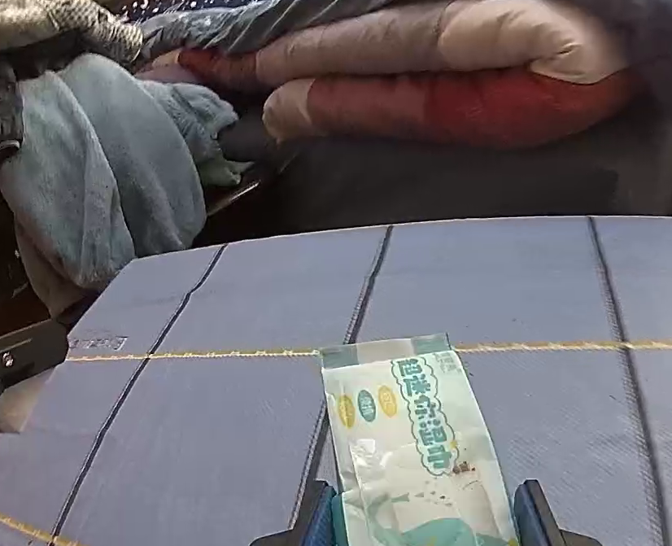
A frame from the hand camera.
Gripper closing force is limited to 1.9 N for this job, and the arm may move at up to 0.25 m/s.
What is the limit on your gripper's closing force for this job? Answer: The closing force is limited to 1.9 N.
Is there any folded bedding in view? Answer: Yes, there is folded bedding at the back.
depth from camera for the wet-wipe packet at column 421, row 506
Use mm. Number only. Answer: 103
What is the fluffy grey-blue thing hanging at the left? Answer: A soft cloth or towel.
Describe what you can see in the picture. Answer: A small pale packet with green writing lies at the gripper's jaws on a blue-grey surface crossed by dark and yellow lines, with folded bedding and a grey-blue fluffy cloth behind it.
